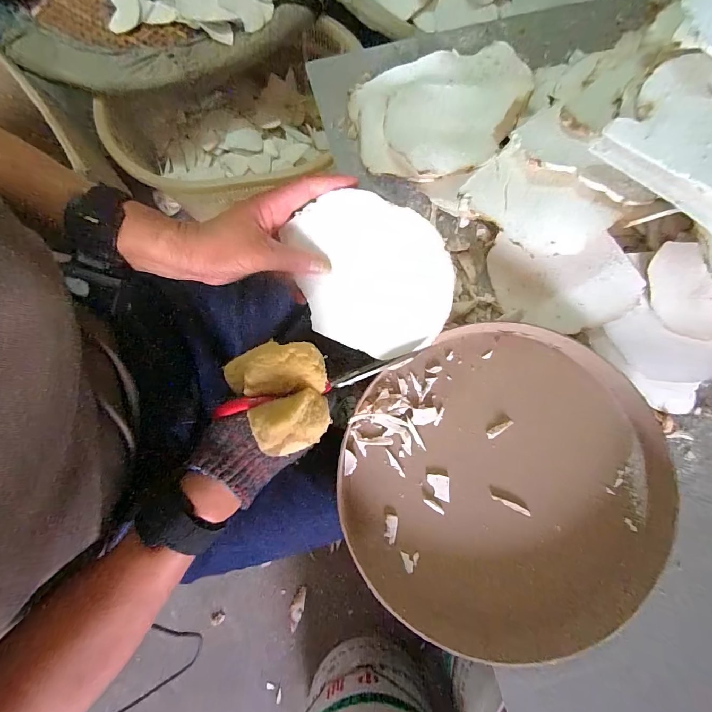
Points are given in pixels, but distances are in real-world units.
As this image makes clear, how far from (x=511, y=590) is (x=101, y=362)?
40.5 cm

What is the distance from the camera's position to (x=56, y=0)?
0.903 meters

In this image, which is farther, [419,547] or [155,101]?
[155,101]

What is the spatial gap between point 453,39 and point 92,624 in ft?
2.298

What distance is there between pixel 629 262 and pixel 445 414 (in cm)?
23.6

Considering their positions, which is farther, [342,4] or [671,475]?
[342,4]

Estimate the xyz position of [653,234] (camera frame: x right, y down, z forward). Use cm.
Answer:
(31.2, -12.7, 38.5)

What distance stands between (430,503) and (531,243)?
277mm

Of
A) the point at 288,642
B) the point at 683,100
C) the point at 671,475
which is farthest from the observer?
the point at 288,642

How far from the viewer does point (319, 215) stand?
32.3 cm

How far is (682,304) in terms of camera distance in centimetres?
35.5

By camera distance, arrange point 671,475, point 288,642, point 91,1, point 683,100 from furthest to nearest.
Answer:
point 91,1 > point 288,642 > point 671,475 > point 683,100

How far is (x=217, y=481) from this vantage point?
275 mm

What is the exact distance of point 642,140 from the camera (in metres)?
0.309

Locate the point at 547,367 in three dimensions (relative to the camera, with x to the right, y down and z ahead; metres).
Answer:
(0.201, 0.012, 0.387)

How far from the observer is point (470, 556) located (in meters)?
0.368

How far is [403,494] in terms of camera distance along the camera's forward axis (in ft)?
1.260

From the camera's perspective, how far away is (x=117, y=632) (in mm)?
242

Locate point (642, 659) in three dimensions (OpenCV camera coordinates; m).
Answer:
(0.276, 0.293, 0.353)

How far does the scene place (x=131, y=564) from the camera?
24.9 cm

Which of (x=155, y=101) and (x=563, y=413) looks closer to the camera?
(x=563, y=413)

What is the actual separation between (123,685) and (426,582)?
814mm

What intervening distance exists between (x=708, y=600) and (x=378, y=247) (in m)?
0.467
